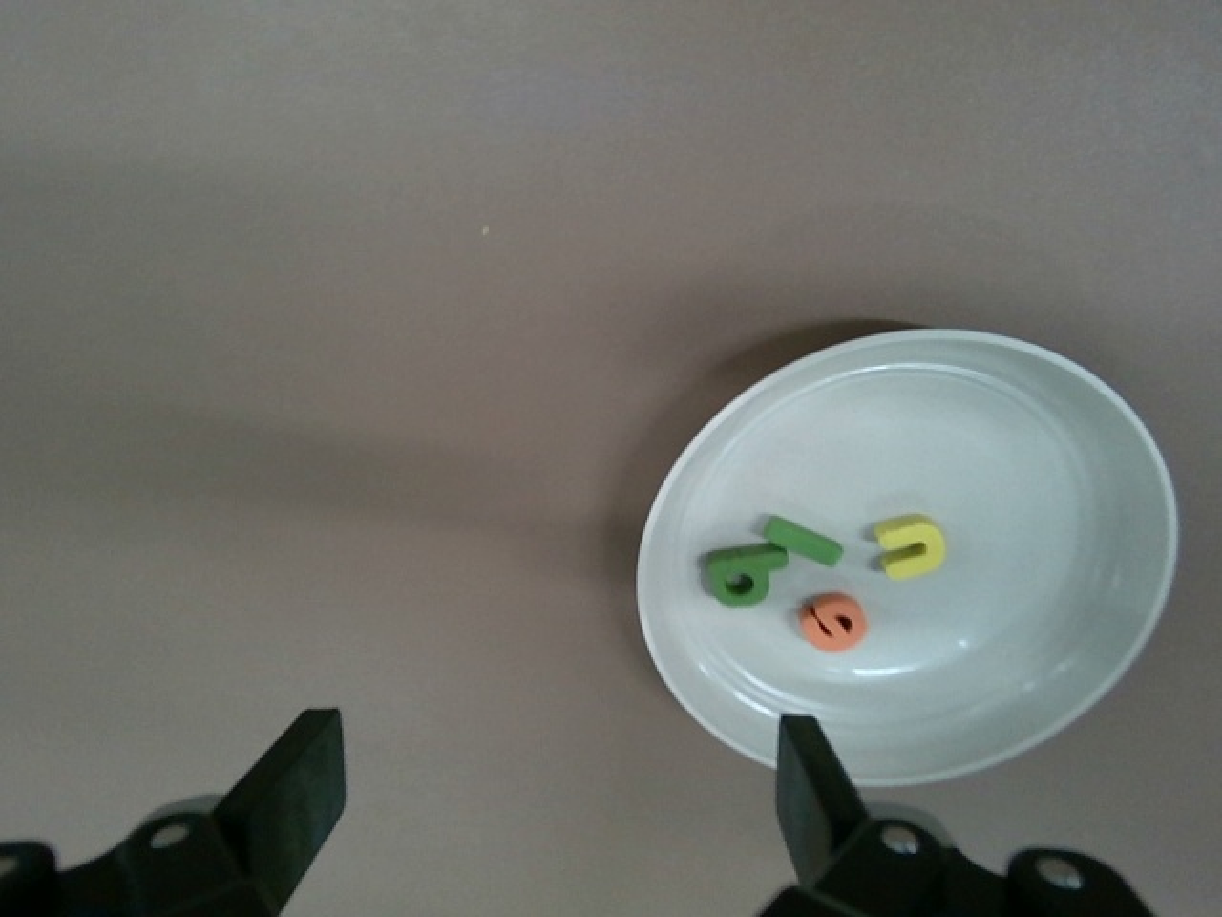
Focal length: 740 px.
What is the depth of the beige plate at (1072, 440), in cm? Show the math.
Actual span: about 19.4 cm
Edge pixels: (638, 558), (1175, 558)
Span in pixels = 1175 - 638 = 537 px
Depth = focal length * actual span / span in pixels = 740 * 19.4 / 537 = 26.7 cm
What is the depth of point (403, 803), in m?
0.363
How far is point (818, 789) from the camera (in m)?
0.118
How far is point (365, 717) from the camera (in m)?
0.346
